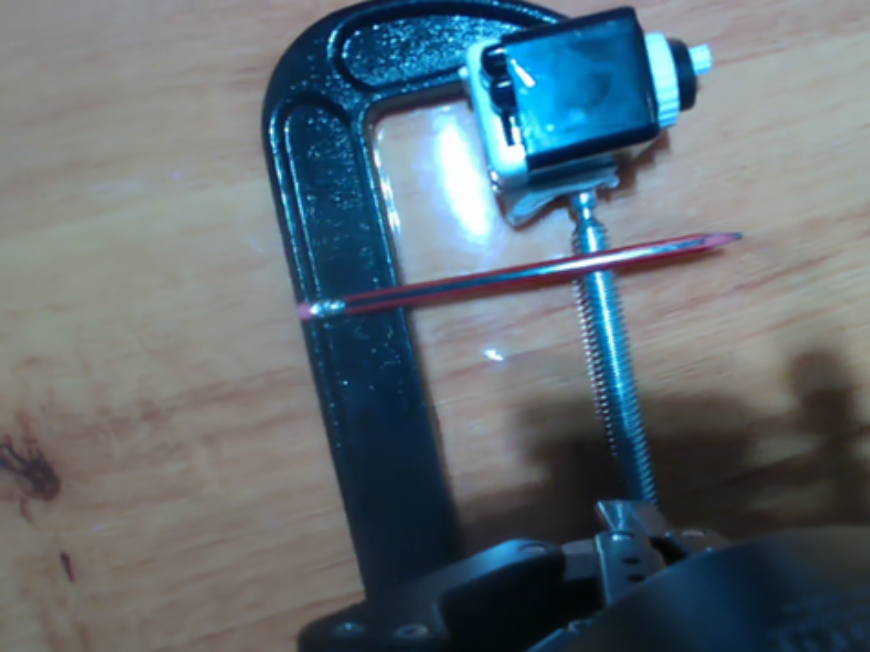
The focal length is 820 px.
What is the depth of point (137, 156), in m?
0.36
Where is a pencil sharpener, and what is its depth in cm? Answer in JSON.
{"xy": [580, 83], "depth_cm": 26.8}
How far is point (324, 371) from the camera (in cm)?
35.1
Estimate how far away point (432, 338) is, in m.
0.36
